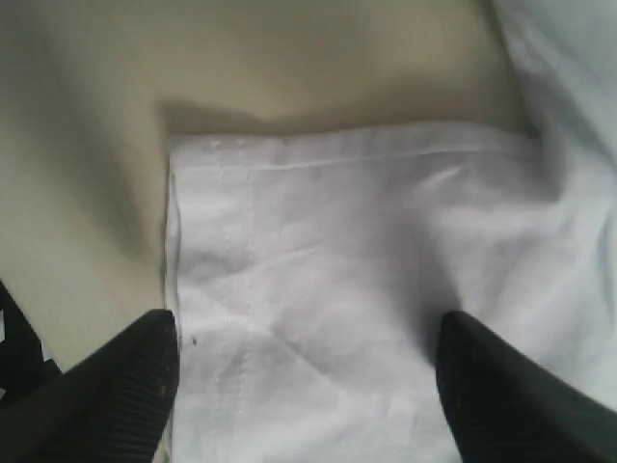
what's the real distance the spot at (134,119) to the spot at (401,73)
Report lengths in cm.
About 7.1 cm
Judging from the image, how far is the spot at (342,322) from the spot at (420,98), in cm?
About 6.2 cm
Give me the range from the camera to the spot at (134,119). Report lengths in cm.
About 12.6 cm
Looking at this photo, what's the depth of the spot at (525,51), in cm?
About 11.7 cm
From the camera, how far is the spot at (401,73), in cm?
About 12.2 cm
